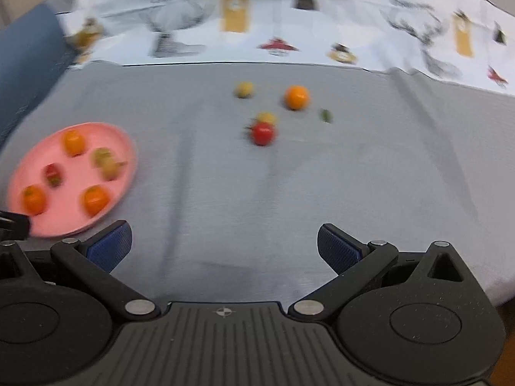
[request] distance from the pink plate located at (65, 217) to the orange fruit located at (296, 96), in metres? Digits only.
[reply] 0.37
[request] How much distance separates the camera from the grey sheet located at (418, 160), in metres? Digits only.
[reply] 0.35
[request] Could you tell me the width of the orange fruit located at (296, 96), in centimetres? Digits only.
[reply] 4
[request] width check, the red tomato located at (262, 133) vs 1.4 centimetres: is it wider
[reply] yes
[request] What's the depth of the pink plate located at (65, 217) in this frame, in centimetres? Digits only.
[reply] 32
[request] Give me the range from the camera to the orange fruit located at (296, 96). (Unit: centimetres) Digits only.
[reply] 43
